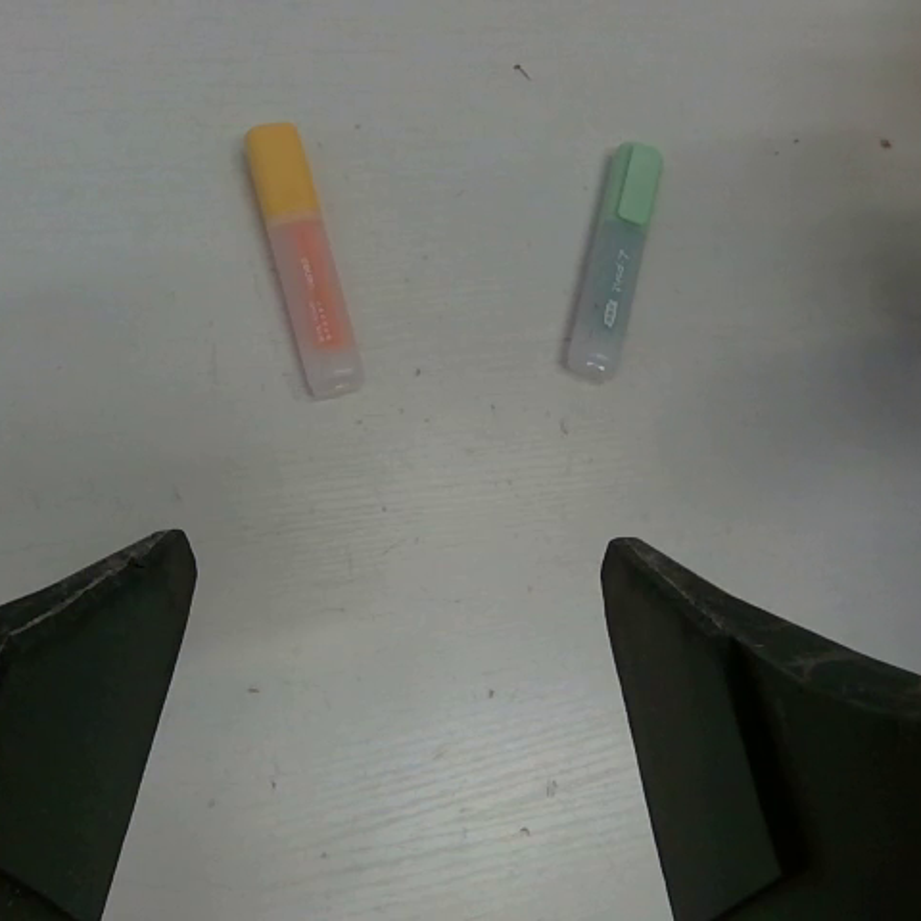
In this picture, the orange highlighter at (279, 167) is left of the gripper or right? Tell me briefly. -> I'd say left.
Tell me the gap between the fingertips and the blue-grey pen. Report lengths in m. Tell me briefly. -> Looks like 0.236m.
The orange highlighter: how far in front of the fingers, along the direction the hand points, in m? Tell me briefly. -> Roughly 0.211m ahead of the tips.
